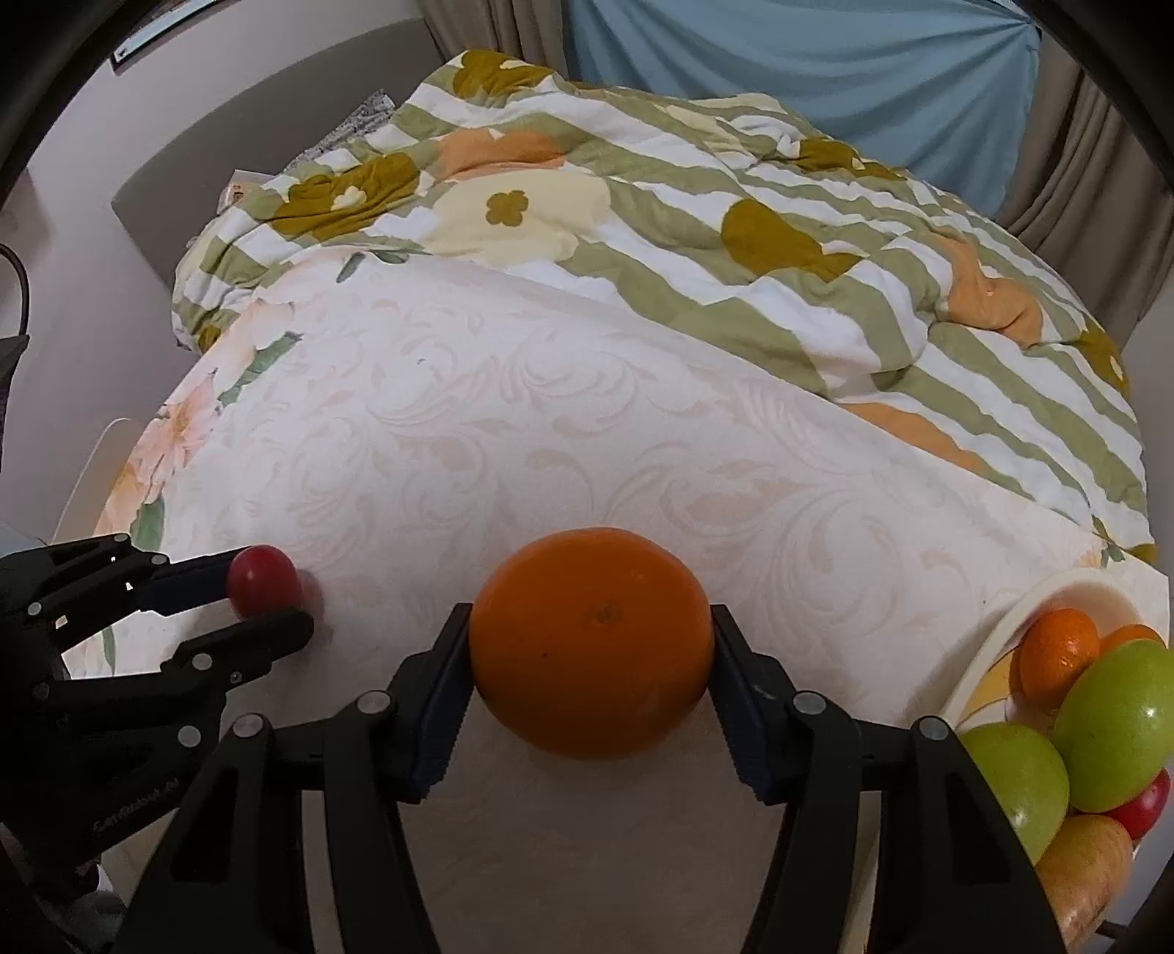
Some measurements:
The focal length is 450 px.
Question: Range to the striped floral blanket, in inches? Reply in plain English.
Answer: Relative to the camera, the striped floral blanket sits at a depth of 17.6 in.

